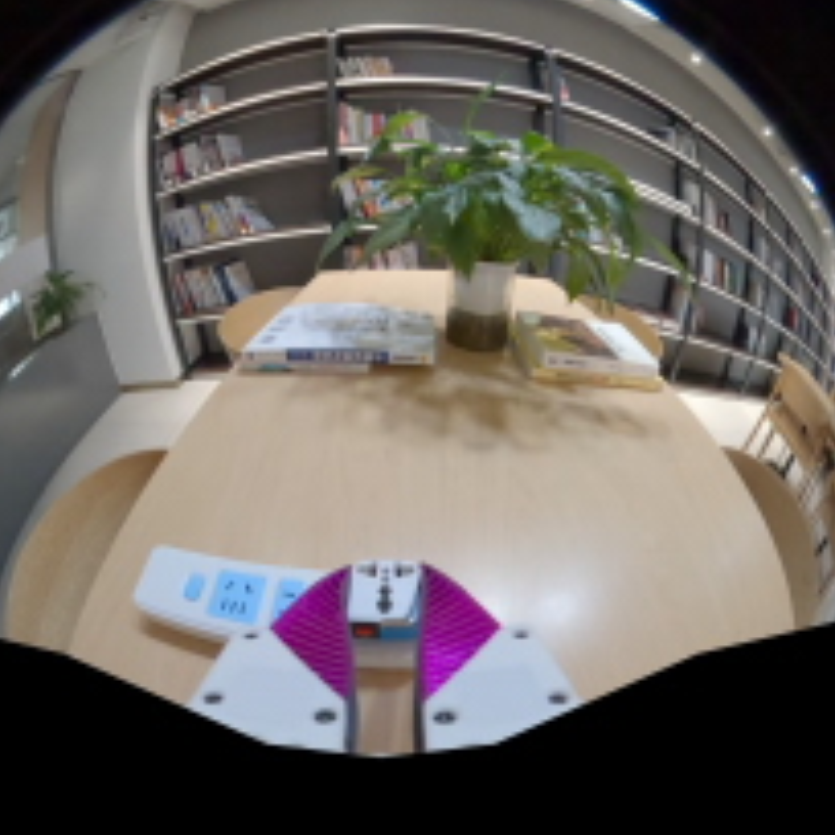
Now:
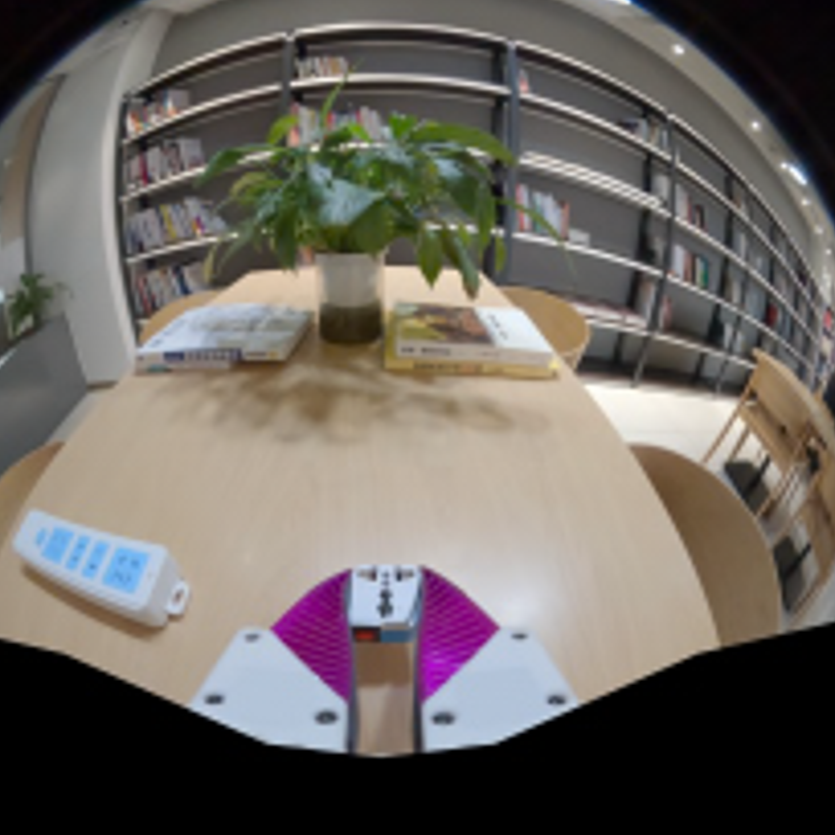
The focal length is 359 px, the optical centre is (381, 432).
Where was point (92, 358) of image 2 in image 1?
[125, 359]
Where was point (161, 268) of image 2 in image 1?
[201, 267]
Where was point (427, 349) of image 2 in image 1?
[568, 361]
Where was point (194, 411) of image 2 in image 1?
[351, 417]
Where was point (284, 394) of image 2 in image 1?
[448, 401]
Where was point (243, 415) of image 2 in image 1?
[415, 422]
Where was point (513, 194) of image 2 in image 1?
hidden
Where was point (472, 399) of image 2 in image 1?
[611, 408]
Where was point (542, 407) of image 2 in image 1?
[660, 416]
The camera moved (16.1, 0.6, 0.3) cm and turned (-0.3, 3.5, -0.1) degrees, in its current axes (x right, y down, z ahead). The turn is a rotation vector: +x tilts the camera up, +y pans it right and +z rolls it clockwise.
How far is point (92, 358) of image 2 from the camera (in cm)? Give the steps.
Match in image 1: (125, 359)
Lens distortion: too large to triangulate
Depth ≈ 181.5 cm
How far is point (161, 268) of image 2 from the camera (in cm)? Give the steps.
Match in image 1: (201, 267)
Lens distortion: too large to triangulate
Depth ≈ 175.5 cm
